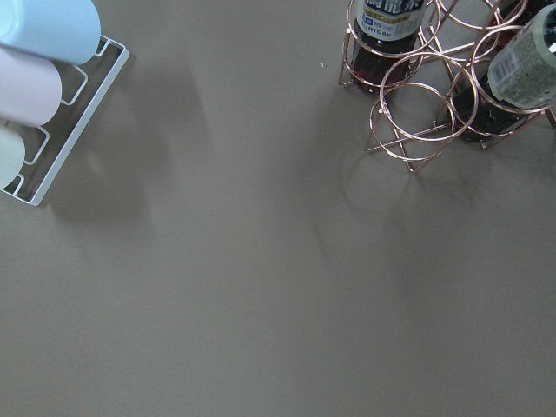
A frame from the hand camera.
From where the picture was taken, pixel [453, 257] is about 44.2 centimetres away.
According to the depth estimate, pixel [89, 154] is 49.1 centimetres from the camera.
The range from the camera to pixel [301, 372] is 43.0 centimetres.
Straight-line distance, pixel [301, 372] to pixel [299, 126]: 27.7 centimetres.
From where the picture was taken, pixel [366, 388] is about 42.3 centimetres away.
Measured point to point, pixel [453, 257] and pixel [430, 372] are 12.4 centimetres apart.
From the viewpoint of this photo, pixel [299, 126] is 48.1 centimetres away.
